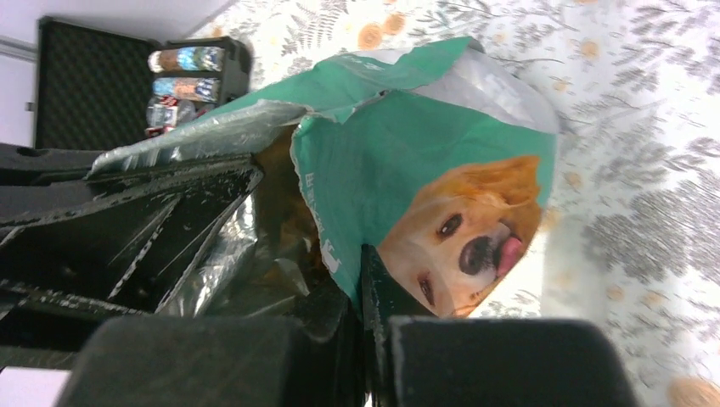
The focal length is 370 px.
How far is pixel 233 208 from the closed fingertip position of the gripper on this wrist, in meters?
0.06

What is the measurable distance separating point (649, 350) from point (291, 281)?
0.36 m

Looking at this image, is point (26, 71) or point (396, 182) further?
point (26, 71)

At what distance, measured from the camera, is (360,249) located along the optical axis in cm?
13.2

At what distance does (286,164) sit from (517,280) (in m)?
0.33

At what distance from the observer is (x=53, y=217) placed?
11.7 centimetres

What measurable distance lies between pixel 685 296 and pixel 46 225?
45.2cm

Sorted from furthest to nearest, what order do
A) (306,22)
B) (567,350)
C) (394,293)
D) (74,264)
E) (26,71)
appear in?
(26,71) → (306,22) → (74,264) → (394,293) → (567,350)

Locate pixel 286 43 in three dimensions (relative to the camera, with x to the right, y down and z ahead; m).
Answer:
(-0.125, -0.267, 0.595)

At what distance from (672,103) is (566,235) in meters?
0.15

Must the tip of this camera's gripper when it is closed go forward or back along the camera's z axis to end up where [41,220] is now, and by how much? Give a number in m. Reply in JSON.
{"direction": "back", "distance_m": 0.035}

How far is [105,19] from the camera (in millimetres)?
682

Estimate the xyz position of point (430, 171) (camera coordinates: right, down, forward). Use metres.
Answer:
(0.032, -0.017, 0.177)

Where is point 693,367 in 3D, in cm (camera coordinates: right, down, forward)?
(29.3, 14.2, 32.3)

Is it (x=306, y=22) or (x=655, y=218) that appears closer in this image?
(x=655, y=218)

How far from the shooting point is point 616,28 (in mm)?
353

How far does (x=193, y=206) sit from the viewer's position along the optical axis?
0.15 meters

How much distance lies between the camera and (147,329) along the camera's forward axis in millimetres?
33

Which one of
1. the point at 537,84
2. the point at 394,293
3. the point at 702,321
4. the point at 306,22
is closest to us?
the point at 394,293

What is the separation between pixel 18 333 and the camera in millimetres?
124

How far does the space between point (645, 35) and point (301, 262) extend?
38.7 centimetres

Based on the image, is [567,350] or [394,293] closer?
[567,350]

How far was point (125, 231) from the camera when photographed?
0.14m

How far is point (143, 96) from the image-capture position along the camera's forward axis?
71.6 centimetres

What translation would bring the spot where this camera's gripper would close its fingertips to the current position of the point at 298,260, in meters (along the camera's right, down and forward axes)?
(-0.030, 0.007, 0.025)

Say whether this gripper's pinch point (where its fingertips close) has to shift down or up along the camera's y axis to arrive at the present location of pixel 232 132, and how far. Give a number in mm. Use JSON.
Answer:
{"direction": "up", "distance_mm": 47}

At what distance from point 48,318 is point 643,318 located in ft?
1.44
